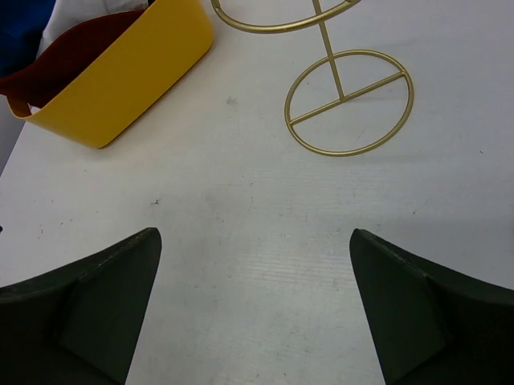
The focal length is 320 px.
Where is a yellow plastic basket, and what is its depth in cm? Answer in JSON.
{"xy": [170, 36], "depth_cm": 42.4}
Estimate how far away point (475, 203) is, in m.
0.276
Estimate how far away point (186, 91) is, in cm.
47.9
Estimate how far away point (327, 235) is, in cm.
31.7
